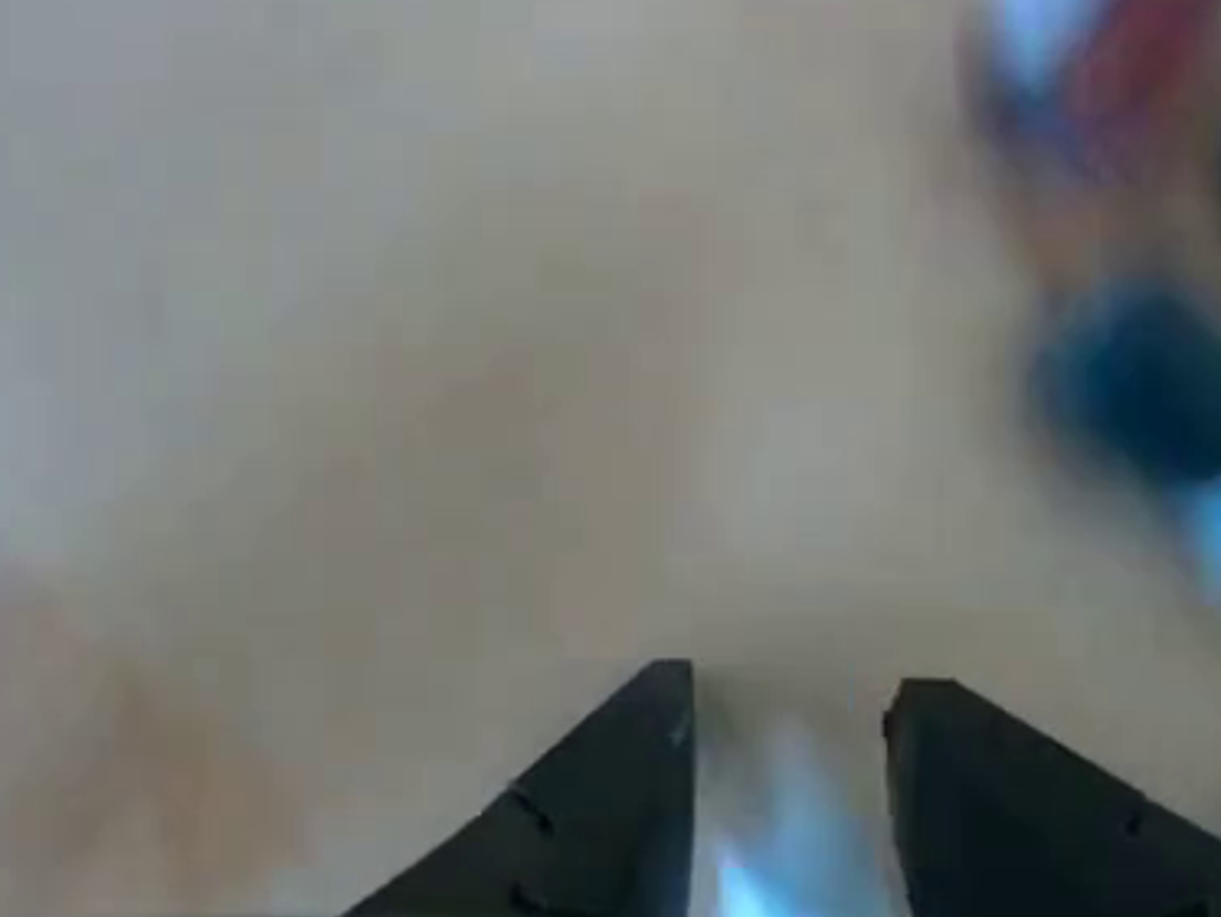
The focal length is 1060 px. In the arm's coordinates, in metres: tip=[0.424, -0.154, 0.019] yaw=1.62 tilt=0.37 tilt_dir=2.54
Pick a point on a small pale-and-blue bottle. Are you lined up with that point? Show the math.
Small pale-and-blue bottle: pixel (770, 876)
Where the gripper would land: (784, 701)
Gap right in the image ~ -0.002 m
Gap up in the image ~ -0.019 m
Image right, in the arm's axes = (cos(yaw), sin(yaw)) = (cos(1.62), sin(1.62)) = (-0.049, 0.999)
Image up, in the arm's axes = (-sin(yaw), cos(yaw)) = (-0.999, -0.049)
Move = gap right * image right + gap up * image up = -0.002 * (-0.049, 0.999) + (-0.019) * (-0.999, -0.049) = (0.019, -0.001) m
Target = tip + move = (0.424, -0.154) + (0.019, -0.001) = (0.443, -0.155) m
Length of the move = sqrt(0.019**2 + (-0.001)**2) = 0.019 m
Lined up (within 0.02 m)? 0.019 < 0.02, so yes
